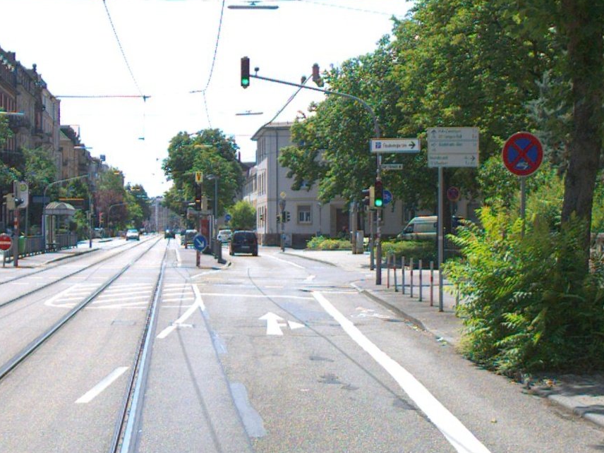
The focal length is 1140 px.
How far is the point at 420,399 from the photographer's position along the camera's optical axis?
11008 mm

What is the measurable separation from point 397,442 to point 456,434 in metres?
0.80

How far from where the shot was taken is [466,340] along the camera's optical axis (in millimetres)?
16512

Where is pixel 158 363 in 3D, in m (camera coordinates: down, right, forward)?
(1.50, -1.66, 13.09)

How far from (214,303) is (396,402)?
14.3 m

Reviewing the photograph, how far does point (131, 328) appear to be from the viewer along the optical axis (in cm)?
1769

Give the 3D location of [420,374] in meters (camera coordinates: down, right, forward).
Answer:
(1.60, 1.34, 12.99)

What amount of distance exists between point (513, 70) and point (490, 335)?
27.0 meters

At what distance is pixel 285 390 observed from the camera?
36.7 ft

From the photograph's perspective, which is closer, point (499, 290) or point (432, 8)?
point (499, 290)

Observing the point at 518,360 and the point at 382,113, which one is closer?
the point at 518,360

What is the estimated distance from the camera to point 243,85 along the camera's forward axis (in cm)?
3416

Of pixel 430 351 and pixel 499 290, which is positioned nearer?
pixel 499 290

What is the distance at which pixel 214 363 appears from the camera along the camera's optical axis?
13.5m

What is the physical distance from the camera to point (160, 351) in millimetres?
14250

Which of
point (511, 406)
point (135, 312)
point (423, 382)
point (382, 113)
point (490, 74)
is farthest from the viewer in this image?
point (382, 113)

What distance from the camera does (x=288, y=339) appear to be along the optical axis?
16.9m

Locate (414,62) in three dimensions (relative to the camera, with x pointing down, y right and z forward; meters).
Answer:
(-6.02, 4.30, 43.99)

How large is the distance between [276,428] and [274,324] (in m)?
10.7

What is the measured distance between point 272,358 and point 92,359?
88.7 inches

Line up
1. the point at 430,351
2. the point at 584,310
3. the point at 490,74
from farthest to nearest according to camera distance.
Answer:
the point at 490,74, the point at 430,351, the point at 584,310

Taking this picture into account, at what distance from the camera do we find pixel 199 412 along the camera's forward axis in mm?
9623

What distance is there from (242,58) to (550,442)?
26.3m
